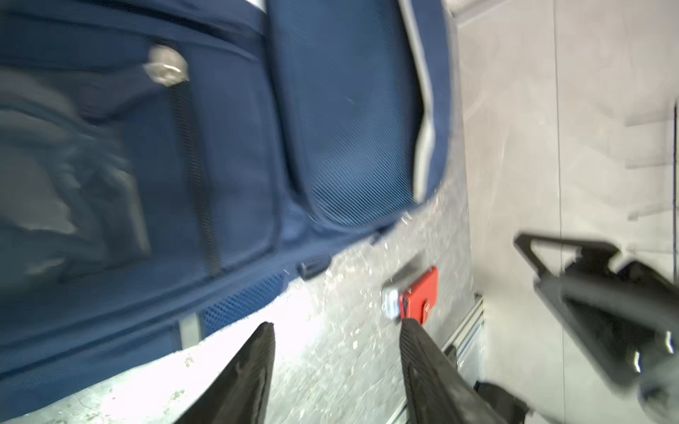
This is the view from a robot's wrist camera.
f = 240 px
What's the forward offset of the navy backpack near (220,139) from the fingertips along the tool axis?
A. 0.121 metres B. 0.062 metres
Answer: B
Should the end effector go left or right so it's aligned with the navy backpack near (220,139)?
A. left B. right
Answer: A
